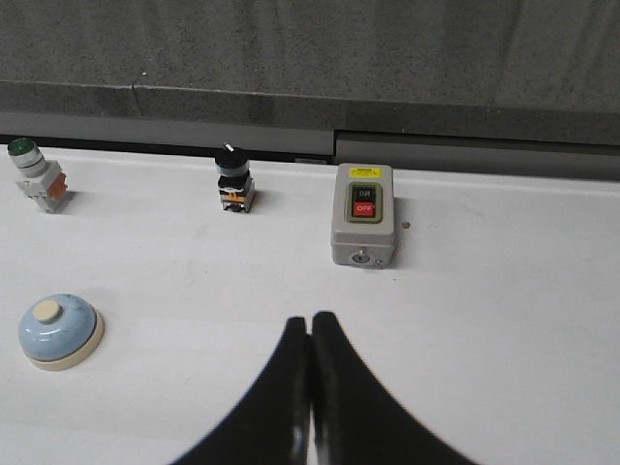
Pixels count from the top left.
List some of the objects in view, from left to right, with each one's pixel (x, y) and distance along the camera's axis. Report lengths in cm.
- green push button switch: [19, 146], 47.5 cm
- black push button switch: [361, 194], 46.1 cm
- gray switch box: [363, 230], 43.2 cm

